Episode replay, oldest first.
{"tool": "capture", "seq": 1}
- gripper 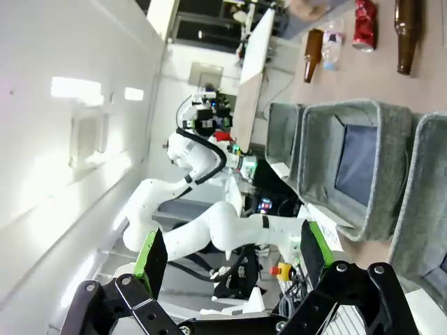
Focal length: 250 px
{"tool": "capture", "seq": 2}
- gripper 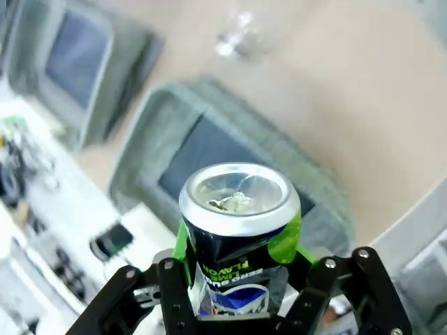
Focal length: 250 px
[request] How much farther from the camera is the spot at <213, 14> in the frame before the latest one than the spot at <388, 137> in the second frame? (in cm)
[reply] 434
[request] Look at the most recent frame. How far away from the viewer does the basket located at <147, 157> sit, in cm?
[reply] 38
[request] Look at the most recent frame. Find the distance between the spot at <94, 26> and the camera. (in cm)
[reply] 36
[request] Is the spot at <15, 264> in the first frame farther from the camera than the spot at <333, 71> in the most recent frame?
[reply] Yes.
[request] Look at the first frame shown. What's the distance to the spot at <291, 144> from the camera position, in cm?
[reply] 88
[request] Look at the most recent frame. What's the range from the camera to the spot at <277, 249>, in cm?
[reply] 10
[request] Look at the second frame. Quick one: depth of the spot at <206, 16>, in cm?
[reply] 31
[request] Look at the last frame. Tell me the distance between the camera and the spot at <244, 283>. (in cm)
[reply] 11
